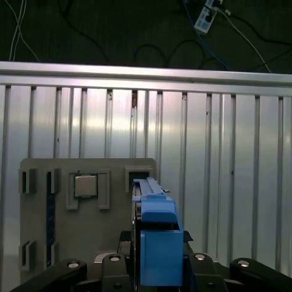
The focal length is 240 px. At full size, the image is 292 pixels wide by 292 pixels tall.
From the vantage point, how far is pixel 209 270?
0.333 ft

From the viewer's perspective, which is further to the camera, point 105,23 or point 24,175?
point 105,23

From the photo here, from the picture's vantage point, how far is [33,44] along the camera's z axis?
1.192 m

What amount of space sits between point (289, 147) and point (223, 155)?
111 millimetres

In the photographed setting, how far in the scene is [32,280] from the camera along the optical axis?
0.092 metres

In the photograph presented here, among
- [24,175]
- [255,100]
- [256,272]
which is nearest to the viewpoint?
[256,272]

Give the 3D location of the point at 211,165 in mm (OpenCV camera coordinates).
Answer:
(104, 31, 390)

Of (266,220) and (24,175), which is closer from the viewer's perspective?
(24,175)

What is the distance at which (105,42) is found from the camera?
3.985ft

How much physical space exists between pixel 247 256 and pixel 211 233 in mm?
69

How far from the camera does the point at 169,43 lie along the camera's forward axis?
48.95 inches

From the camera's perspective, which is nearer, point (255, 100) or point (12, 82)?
point (12, 82)

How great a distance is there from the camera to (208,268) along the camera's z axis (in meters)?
0.104

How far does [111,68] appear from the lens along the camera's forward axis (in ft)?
1.258

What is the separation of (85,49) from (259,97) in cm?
102.9

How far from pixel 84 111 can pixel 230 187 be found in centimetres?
26.6

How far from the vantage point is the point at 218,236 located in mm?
385

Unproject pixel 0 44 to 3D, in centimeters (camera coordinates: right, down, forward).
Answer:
(-73.2, -51.2, 118.5)

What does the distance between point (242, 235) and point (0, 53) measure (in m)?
1.337

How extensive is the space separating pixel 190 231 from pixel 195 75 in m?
0.249

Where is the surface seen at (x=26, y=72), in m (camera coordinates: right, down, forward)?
(-0.190, -0.116, 0.375)

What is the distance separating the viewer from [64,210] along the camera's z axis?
0.359 m

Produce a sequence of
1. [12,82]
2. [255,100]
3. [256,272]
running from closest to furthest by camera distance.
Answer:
[256,272], [12,82], [255,100]
